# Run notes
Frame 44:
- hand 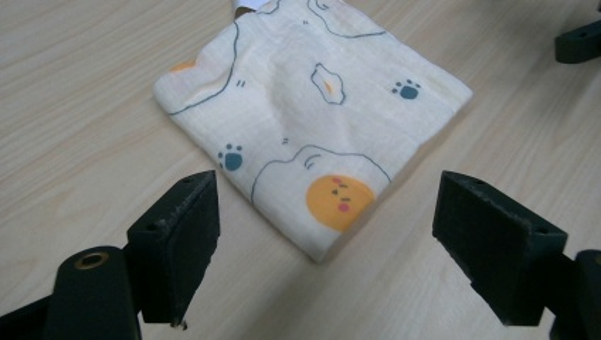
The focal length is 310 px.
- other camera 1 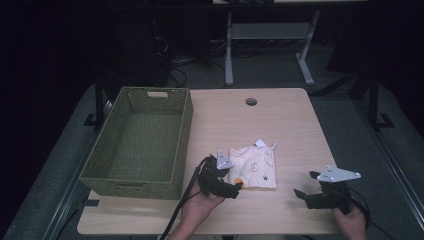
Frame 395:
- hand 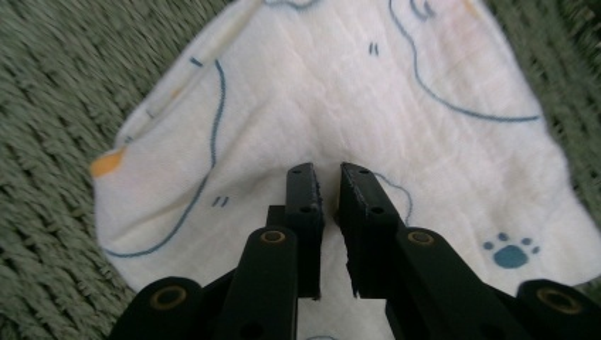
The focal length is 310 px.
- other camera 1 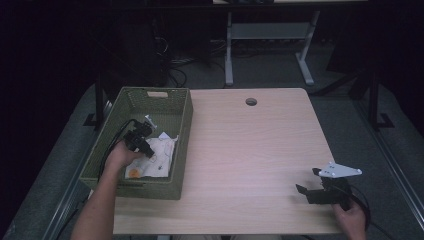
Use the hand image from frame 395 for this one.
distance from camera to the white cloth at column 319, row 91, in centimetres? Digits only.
9.6
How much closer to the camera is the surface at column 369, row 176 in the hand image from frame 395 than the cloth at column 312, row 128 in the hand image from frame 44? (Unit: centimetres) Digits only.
8.4
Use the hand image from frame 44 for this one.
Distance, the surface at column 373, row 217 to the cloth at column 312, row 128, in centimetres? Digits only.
6.0
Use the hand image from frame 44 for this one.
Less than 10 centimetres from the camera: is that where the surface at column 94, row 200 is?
No
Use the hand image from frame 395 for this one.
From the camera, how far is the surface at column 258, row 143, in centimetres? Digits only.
9.7
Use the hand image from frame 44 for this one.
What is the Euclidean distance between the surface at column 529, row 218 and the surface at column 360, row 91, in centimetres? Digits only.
14.1
